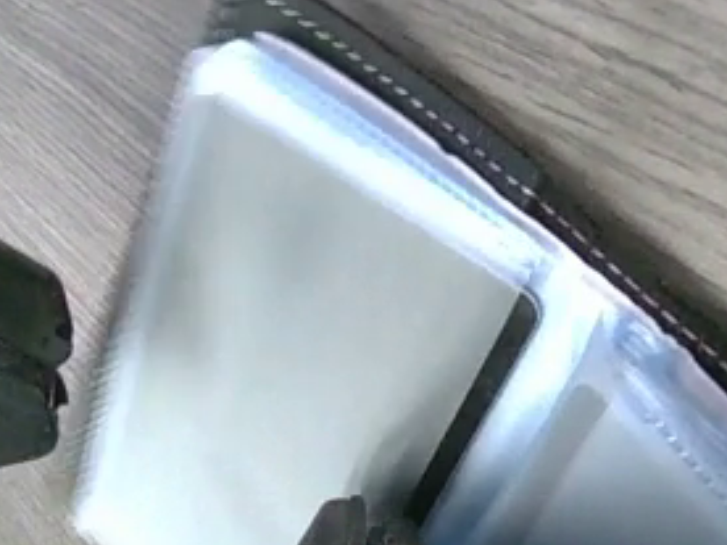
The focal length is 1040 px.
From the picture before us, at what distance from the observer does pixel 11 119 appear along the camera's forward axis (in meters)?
0.245

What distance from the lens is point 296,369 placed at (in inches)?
6.03

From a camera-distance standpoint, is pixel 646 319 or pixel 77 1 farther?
pixel 77 1

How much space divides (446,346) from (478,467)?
16mm

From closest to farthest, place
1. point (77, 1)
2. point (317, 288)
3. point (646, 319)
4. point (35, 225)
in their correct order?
point (646, 319) < point (317, 288) < point (77, 1) < point (35, 225)

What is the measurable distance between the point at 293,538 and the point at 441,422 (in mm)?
38

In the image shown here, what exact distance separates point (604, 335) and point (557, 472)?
0.018m

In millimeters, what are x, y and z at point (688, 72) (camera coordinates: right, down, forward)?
(35, -21, 112)

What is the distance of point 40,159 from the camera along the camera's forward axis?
235 millimetres

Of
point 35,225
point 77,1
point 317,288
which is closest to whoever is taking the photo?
point 317,288

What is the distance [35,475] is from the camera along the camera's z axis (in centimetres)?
26.1

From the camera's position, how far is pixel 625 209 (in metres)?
0.119

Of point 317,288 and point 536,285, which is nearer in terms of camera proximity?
point 536,285

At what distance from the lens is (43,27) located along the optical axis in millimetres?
226

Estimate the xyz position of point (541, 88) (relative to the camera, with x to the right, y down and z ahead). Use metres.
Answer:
(0.021, -0.022, 0.127)

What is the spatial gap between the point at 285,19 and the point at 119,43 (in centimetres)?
5.9

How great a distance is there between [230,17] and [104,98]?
53 mm

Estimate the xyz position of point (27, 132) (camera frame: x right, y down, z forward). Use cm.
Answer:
(-7.5, -3.1, 23.8)

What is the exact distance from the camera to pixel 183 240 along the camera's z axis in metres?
0.168

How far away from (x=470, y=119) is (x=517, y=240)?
18 millimetres

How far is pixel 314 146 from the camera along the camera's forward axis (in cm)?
14.6

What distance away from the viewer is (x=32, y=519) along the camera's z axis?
266mm
